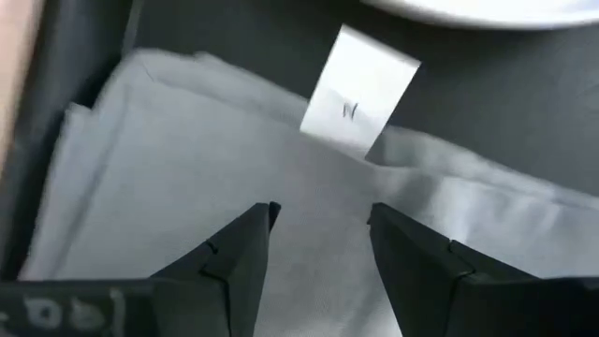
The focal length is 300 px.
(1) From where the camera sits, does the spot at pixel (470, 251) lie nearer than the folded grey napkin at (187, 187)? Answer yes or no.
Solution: yes
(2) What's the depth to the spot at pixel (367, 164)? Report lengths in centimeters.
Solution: 13.2 cm
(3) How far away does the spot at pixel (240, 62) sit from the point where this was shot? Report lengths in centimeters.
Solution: 13.1 cm
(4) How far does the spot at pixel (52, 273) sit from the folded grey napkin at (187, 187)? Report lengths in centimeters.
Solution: 6.2 cm
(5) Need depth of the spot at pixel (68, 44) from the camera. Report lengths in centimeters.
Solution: 11.2 cm
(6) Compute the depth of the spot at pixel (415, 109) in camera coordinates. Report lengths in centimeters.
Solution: 13.2 cm
